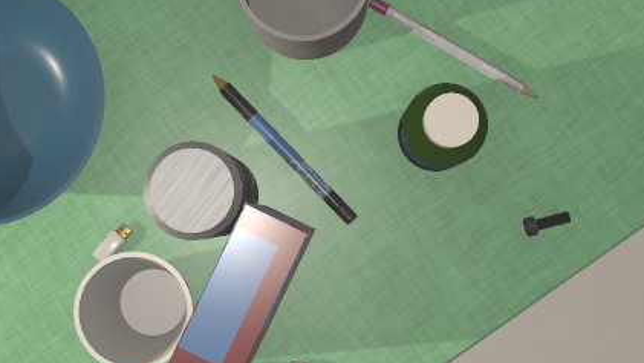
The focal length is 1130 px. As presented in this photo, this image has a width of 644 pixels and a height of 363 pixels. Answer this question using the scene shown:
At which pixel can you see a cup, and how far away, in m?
(132, 311), 0.728 m

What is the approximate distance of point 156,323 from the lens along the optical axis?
72.7cm

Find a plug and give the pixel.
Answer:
[112, 242]

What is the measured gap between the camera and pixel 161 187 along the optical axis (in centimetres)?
60.0

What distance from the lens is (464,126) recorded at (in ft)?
2.06

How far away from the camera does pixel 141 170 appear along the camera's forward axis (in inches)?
28.92

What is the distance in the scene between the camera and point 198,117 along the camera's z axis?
73.5 cm

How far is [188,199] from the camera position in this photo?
1.966 ft

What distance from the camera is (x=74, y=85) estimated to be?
723mm
